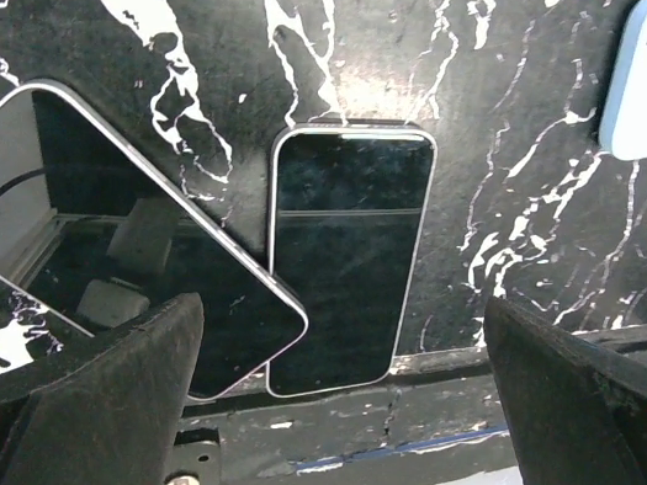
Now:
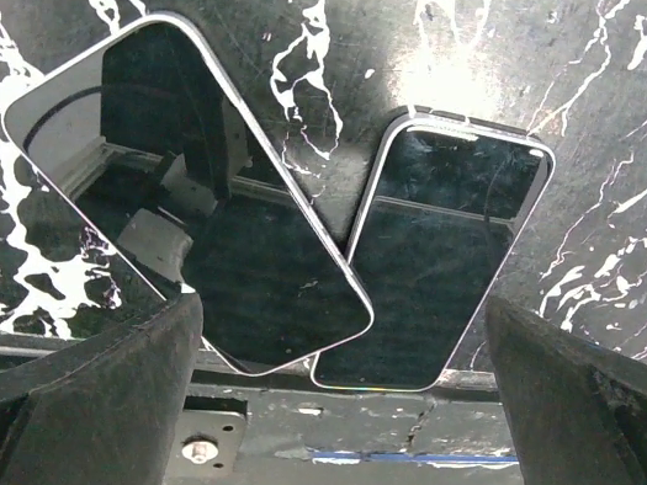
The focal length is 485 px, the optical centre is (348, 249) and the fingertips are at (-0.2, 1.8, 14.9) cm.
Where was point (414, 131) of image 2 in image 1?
[296, 140]
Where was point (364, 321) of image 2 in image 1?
[299, 324]
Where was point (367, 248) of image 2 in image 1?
[285, 256]
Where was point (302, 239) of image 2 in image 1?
[219, 260]
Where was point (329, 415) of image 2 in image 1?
[301, 425]
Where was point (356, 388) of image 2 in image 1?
[315, 391]
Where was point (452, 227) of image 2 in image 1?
[359, 220]
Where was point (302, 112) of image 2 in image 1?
[190, 145]
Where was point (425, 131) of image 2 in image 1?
[306, 138]
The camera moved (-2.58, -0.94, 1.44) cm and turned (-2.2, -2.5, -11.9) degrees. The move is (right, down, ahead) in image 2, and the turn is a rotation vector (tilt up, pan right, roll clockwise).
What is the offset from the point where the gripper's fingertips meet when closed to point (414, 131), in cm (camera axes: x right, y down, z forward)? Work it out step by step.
Match in image 1: (296, 140)
Lens distortion: small
Corrected for the turn = (296, 140) rotated by (2.2, 2.5, 11.9) degrees = (342, 114)
Parallax in x = 342 - 414 = -72 px
Pixels from centre = 342 - 348 = -6 px
Depth = (focal length * move right - pixels from centre * move ahead) / parallax = (485 * (-2.58) - (-6) * 1.44) / (-72) = (-1251.3 - (-8.64)) / (-72) = -1242.66 / (-72) = 17.3 cm
Right of the camera = (x - centre x) * depth / focal length = (414 - 348) * 17.3 / 485 = 2.4 cm
Down from the camera = (y - centre y) * depth / focal length = (131 - 249) * 17.3 / 485 = -4.2 cm
Offset = (right, down, depth) - fingertips = (2.4, -4.2, 17.3) - (-0.2, 1.8, 14.9) = (2.6, -6.0, 2.4) cm
Would the fingertips close on that exact spot? no
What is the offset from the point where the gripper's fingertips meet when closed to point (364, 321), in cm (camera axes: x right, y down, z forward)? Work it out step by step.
Match in image 1: (299, 324)
Lens distortion: small
Corrected for the turn = (299, 324) rotated by (2.2, 2.5, 11.9) degrees = (308, 295)
Parallax in x = 308 - 364 = -56 px
Pixels from centre = 308 - 348 = -40 px
Depth = (focal length * move right - pixels from centre * move ahead) / parallax = (485 * (-2.58) - (-40) * 1.44) / (-56) = (-1251.3 - (-57.6)) / (-56) = -1193.7 / (-56) = 21.3 cm
Right of the camera = (x - centre x) * depth / focal length = (364 - 348) * 21.3 / 485 = 0.7 cm
Down from the camera = (y - centre y) * depth / focal length = (321 - 249) * 21.3 / 485 = 3.2 cm
Offset = (right, down, depth) - fingertips = (0.7, 3.2, 21.3) - (-0.2, 1.8, 14.9) = (0.9, 1.4, 6.4) cm
Would the fingertips close on that exact spot? no
